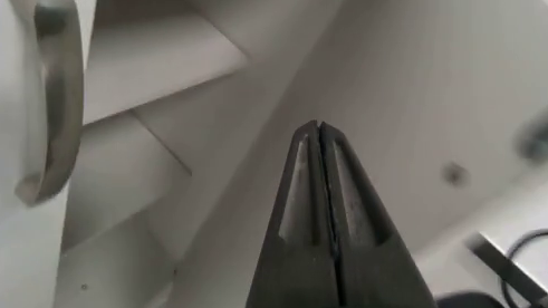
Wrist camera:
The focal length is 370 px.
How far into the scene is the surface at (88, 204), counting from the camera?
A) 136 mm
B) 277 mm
B
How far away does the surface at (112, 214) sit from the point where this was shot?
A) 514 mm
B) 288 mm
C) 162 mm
B
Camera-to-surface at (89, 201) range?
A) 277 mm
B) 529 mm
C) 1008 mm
A
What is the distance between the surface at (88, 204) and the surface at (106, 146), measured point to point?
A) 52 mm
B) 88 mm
A
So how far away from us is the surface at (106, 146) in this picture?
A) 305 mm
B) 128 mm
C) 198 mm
A
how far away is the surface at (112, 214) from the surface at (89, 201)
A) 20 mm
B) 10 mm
A
